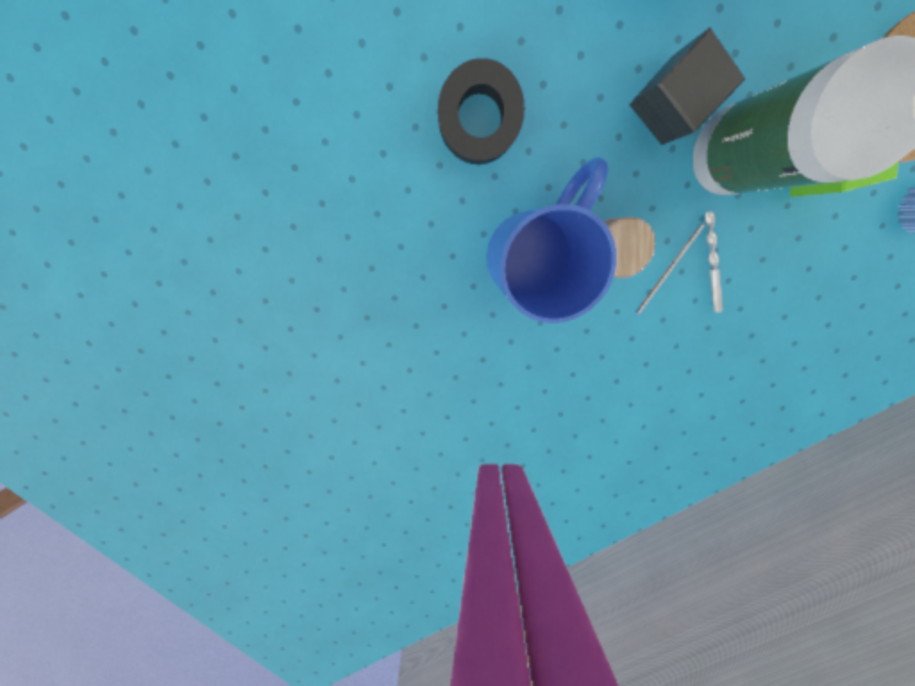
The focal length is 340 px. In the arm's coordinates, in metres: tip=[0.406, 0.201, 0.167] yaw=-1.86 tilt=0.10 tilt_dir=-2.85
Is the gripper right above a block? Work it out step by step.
Block: at (688, 88)
Going straight down, the gripper lands at: (467, 314)
Gap right in the picture ≈ 0.139 m
Gap up in the picture ≈ 0.156 m
Picture right, in the arm's axes = (cos(yaw), sin(yaw)) = (cos(-1.86), sin(-1.86)) = (-0.285, -0.958)
Picture up, in the arm's axes = (-sin(yaw), cos(yaw)) = (0.958, -0.285)
Move = gap right · picture right + gap up · picture up = 0.139 · (-0.285, -0.958) + 0.156 · (0.958, -0.285) = (0.110, -0.178) m
Goal = tip + move = (0.406, 0.201) + (0.110, -0.178) = (0.516, 0.023) m
Length of the move = √(0.110² + (-0.178)²) = 0.209 m
Lined up (within 0.02 m)? 0.209 ≥ 0.02, so no
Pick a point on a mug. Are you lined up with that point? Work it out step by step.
Mug: at (556, 252)
Going straight down, the gripper lands at: (467, 314)
Gap right in the picture ≈ 0.074 m
Gap up in the picture ≈ 0.052 m
Picture right, in the arm's axes = (cos(yaw), sin(yaw)) = (cos(-1.86), sin(-1.86)) = (-0.285, -0.958)
Picture up, in the arm's axes = (-sin(yaw), cos(yaw)) = (0.958, -0.285)
Move = gap right · picture right + gap up · picture up = 0.074 · (-0.285, -0.958) + 0.052 · (0.958, -0.285) = (0.029, -0.086) m
Goal = tip + move = (0.406, 0.201) + (0.029, -0.086) = (0.435, 0.115) m
Length of the move = √(0.029² + (-0.086)²) = 0.091 m
Lined up (within 0.02 m)? 0.091 ≥ 0.02, so no
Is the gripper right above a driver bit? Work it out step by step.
Driver bit: at (669, 268)
Going straight down, the gripper lands at: (467, 314)
Gap right in the picture ≈ 0.172 m
Gap up in the picture ≈ 0.039 m
Picture right, in the arm's axes = (cos(yaw), sin(yaw)) = (cos(-1.86), sin(-1.86)) = (-0.285, -0.958)
Picture up, in the arm's axes = (-sin(yaw), cos(yaw)) = (0.958, -0.285)
Move = gap right · picture right + gap up · picture up = 0.172 · (-0.285, -0.958) + 0.039 · (0.958, -0.285) = (-0.012, -0.176) m
Goal = tip + move = (0.406, 0.201) + (-0.012, -0.176) = (0.394, 0.025) m
Length of the move = √((-0.012)² + (-0.176)²) = 0.176 m
Lined up (within 0.02 m)? 0.176 ≥ 0.02, so no
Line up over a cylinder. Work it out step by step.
Cylinder: at (631, 245)
Going straight down, the gripper lands at: (467, 314)
Gap right in the picture ≈ 0.123 m
Gap up in the picture ≈ 0.060 m
Picture right, in the arm's axes = (cos(yaw), sin(yaw)) = (cos(-1.86), sin(-1.86)) = (-0.285, -0.958)
Picture up, in the arm's axes = (-sin(yaw), cos(yaw)) = (0.958, -0.285)
Move = gap right · picture right + gap up · picture up = 0.123 · (-0.285, -0.958) + 0.060 · (0.958, -0.285) = (0.022, -0.135) m
Goal = tip + move = (0.406, 0.201) + (0.022, -0.135) = (0.428, 0.066) m
Length of the move = √(0.022² + (-0.135)²) = 0.137 m
Lined up to begin with (within 0.02 m)? 0.137 ≥ 0.02, so no
